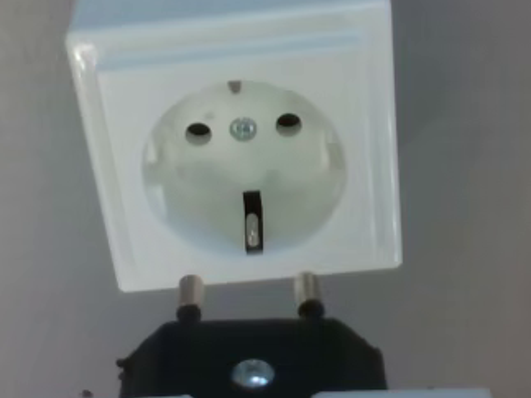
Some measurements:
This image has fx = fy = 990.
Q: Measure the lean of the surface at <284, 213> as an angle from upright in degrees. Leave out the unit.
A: 20
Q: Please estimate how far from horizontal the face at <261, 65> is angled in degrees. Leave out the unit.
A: 13
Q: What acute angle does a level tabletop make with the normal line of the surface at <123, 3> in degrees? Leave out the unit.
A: 2
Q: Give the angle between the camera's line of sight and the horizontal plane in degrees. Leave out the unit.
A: 58
